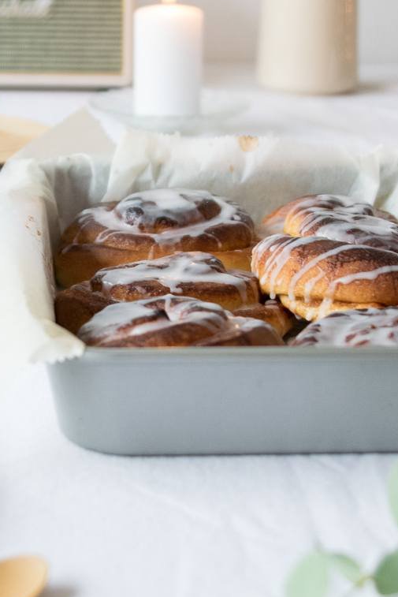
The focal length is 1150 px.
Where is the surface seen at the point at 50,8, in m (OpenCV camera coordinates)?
(-0.21, -0.42, 1.63)

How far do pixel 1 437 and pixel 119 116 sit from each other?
79 centimetres

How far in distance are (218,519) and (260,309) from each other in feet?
0.58

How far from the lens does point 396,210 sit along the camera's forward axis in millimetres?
947

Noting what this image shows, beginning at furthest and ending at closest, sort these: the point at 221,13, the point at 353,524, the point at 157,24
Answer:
the point at 221,13 > the point at 157,24 > the point at 353,524

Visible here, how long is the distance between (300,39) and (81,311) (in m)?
1.04

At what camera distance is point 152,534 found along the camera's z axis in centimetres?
55

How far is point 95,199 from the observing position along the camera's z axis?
0.94 m

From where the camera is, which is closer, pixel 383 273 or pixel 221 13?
pixel 383 273

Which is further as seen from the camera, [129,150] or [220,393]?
[129,150]

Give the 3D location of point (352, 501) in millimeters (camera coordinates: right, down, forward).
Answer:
(76, 99, 584)

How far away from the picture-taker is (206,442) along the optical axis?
2.00 feet

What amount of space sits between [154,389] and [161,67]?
34.4 inches

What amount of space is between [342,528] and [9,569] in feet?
0.53

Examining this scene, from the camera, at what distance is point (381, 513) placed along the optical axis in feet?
1.88

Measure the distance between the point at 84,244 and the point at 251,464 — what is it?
0.27 m

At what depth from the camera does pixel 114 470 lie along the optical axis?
0.60m

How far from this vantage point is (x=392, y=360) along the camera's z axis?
1.92 ft

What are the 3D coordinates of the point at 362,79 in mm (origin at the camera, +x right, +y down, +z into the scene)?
(257, -344, 1796)

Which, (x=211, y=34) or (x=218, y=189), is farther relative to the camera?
(x=211, y=34)

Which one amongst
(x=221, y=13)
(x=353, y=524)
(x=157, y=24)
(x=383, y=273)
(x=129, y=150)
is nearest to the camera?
(x=353, y=524)

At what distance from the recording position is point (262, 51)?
168 centimetres

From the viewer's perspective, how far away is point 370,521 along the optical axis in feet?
1.86
